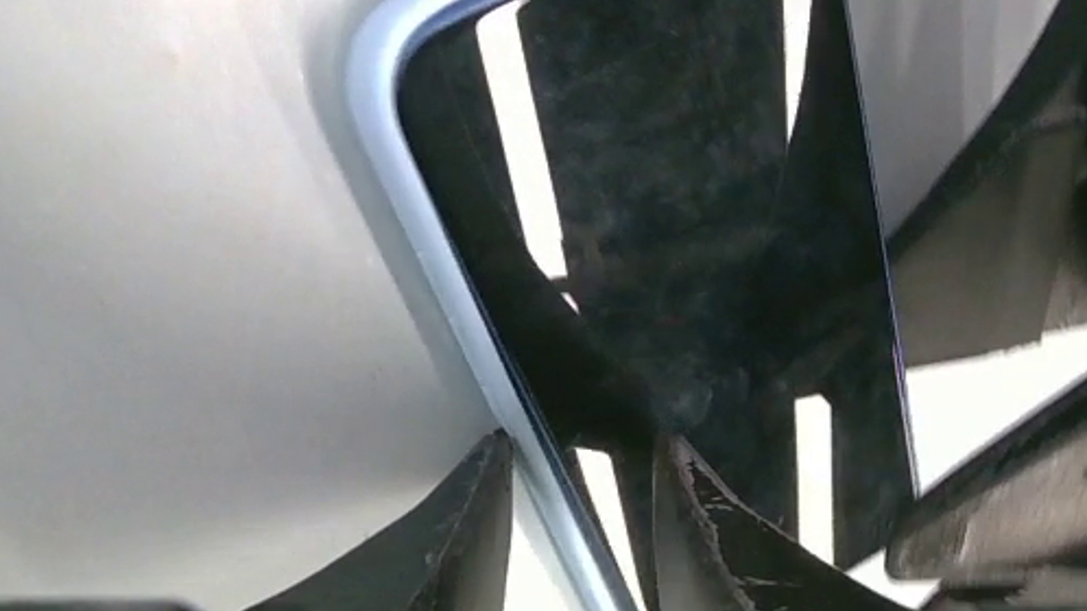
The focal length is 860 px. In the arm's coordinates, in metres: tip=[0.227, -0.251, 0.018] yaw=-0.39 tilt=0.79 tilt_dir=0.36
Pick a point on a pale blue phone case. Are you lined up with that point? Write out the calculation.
Pale blue phone case: at (378, 125)
Going straight down, the gripper lands at: (579, 453)
Gap right in the picture ≈ -0.029 m
Gap up in the picture ≈ 0.058 m
Picture right, in the arm's axes = (cos(yaw), sin(yaw)) = (cos(-0.39), sin(-0.39)) = (0.925, -0.380)
Picture up, in the arm's axes = (-sin(yaw), cos(yaw)) = (0.380, 0.925)
Move = gap right · picture right + gap up · picture up = -0.029 · (0.925, -0.380) + 0.058 · (0.380, 0.925) = (-0.005, 0.065) m
New position = tip + move = (0.227, -0.251) + (-0.005, 0.065) = (0.222, -0.186) m
Distance to move = √((-0.005)² + 0.065²) = 0.065 m
Lined up (within 0.02 m)? 0.065 ≥ 0.02, so no
